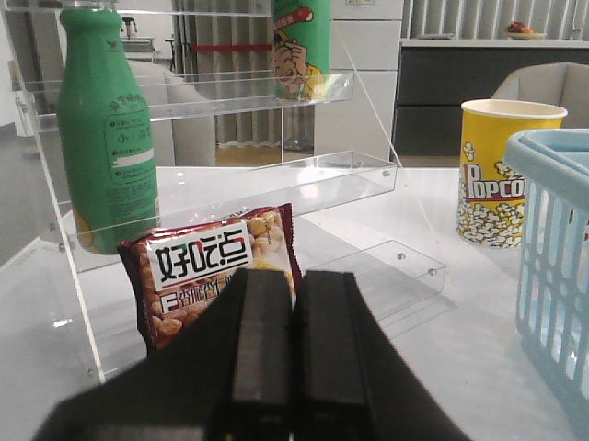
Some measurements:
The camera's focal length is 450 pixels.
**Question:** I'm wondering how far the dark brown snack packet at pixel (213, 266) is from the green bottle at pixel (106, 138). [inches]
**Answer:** about 4.8 inches

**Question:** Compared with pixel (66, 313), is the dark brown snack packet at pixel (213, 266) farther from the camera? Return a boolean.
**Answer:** false

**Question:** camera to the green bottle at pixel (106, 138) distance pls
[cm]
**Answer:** about 32.5 centimeters

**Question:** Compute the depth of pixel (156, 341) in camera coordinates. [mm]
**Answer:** about 324 millimeters

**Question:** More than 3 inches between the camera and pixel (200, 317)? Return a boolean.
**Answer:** true

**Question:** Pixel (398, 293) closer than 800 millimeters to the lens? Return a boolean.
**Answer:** true

